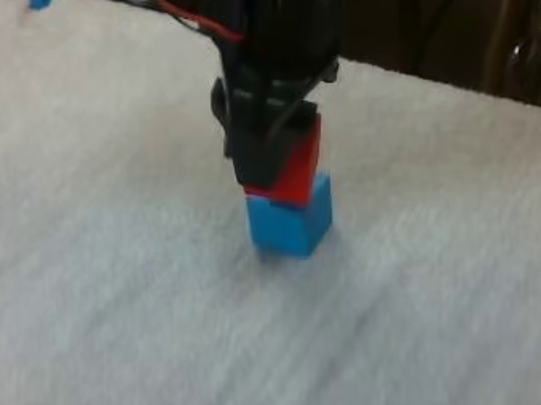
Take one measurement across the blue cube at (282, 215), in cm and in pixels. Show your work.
Real size ≈ 5.1 cm
Edges: (248, 215), (331, 215)
Size in the image = 331 − 248 = 83 px
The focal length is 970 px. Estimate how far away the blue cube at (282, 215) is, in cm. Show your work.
Distance = focal length × real size / size in the image = 970 × 5.1 / 83 = 59.6 cm
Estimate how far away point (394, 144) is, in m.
0.656
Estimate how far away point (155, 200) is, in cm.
64.0
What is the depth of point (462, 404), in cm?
51.5
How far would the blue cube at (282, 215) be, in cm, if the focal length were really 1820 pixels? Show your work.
Distance = focal length × real size / size in the image = 1820 × 5.1 / 83 = 111.8 cm
